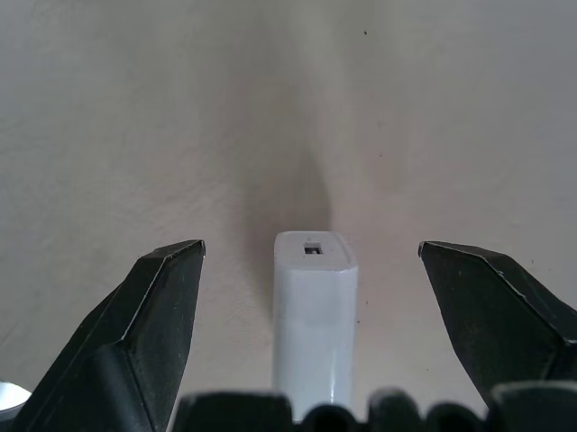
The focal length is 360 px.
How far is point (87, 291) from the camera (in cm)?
13.5
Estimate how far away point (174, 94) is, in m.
0.116
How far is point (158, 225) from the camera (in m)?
0.128
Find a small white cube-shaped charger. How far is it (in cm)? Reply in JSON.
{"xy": [315, 315], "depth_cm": 10.0}
